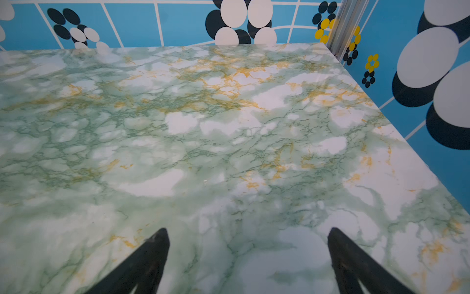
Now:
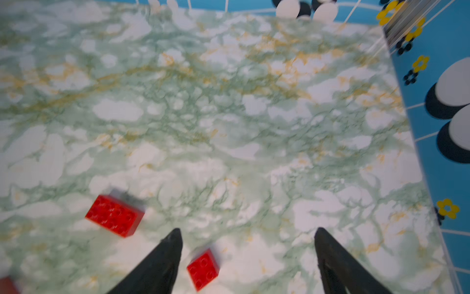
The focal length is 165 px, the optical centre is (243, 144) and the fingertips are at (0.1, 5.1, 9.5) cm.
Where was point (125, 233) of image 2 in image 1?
out of view
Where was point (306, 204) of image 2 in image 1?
[266, 260]
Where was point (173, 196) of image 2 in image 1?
out of view
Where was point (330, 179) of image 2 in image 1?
[301, 206]
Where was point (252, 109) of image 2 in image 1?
[178, 127]
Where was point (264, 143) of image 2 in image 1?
[192, 167]
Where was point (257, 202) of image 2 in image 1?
[169, 276]
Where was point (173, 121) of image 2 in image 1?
[49, 158]
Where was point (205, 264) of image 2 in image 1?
out of view
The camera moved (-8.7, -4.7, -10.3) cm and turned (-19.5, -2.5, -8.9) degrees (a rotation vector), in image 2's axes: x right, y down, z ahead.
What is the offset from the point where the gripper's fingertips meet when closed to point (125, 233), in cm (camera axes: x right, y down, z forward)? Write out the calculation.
Same point in image 1: out of view, so can't triangulate
Estimated depth ≈ 22.3 cm
Right of the camera ≈ -16.2 cm
Down from the camera ≈ 11.4 cm
From the fingertips = (right, down, depth) - fingertips = (-16.2, 11.4, 22.3) - (0.1, 5.1, 9.5) = (-16.3, 6.3, 12.8) cm
Between the fingers? no
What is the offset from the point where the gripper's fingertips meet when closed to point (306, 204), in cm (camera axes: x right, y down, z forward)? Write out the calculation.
Same point in image 1: (266, 260)
Lens distortion: small
Corrected for the turn = (266, 260) rotated by (19.5, 2.5, 8.9) degrees = (258, 193)
Parallax in x = 258 - 306 = -48 px
Pixels from centre = 258 - 243 = 15 px
Depth = (focal length × move right - pixels from centre × move ahead) / parallax = (165 × (-8.7) - 15 × (-10.3)) / (-48) = (-1435.5 - (-154.5)) / (-48) = -1281 / (-48) = 26.7 cm
Right of the camera ≈ 10.2 cm
Down from the camera ≈ 9.1 cm
From the fingertips = (right, down, depth) - fingertips = (10.2, 9.1, 26.7) - (0.1, 5.1, 9.5) = (10.1, 4.0, 17.2) cm
Between the fingers? no
